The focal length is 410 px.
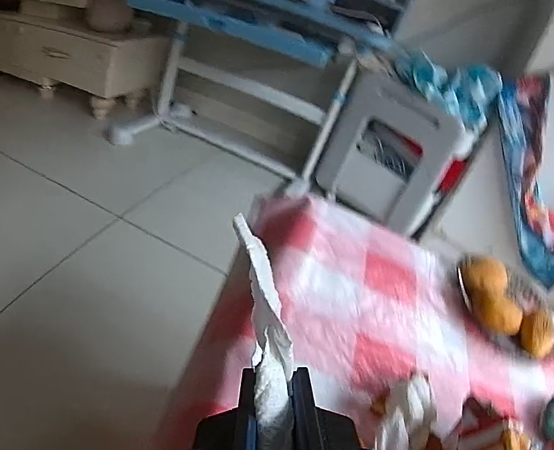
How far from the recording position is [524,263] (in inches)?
44.72

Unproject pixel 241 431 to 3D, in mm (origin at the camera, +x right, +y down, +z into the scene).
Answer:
(-8, 48, 87)

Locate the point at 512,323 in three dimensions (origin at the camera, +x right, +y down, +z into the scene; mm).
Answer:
(232, 90, 349)

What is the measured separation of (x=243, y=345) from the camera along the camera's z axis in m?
0.250

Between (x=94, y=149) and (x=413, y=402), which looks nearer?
(x=413, y=402)

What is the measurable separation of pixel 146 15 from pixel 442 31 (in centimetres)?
103.2

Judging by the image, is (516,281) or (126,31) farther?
(126,31)

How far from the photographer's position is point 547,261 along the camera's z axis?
42.97 inches

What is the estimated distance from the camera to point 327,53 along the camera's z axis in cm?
85.9

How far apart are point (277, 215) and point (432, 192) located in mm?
863

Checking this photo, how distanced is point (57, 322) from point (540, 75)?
1329 millimetres

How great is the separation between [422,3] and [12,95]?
151.6 cm

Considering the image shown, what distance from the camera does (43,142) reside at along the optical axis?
112.3 cm

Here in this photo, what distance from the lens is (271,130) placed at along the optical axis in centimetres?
152.0

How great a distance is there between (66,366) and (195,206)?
59.1 cm

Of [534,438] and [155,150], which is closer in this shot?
[534,438]

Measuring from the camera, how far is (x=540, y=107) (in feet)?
3.147

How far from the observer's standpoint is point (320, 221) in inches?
15.59

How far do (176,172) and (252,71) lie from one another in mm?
495

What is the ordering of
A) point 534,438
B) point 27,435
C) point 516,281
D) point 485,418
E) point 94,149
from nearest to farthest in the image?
point 485,418, point 534,438, point 516,281, point 27,435, point 94,149

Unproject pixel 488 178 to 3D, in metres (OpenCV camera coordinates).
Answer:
(0.632, -0.156, 1.120)

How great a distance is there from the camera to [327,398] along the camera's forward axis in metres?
0.241

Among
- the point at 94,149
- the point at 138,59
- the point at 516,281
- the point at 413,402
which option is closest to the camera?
the point at 413,402
